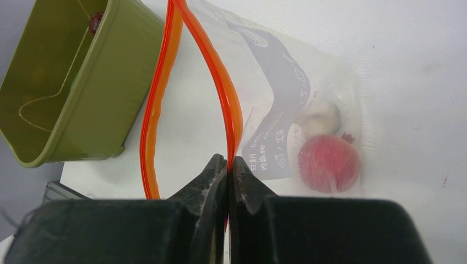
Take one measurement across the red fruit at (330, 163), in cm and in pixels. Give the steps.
Actual size: about 8.1 cm
Edges: (298, 164), (360, 163)
Apparent size = sqrt((360 - 298)^2 + (164 - 163)^2) = 62 px
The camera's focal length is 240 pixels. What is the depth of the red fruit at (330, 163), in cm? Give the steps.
Depth = focal length * actual size / apparent size = 240 * 8.1 / 62 = 31.4 cm
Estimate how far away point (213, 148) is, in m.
0.428
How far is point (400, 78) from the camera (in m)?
0.312
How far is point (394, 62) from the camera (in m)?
0.318
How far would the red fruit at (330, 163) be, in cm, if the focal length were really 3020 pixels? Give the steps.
Depth = focal length * actual size / apparent size = 3020 * 8.1 / 62 = 394.5 cm
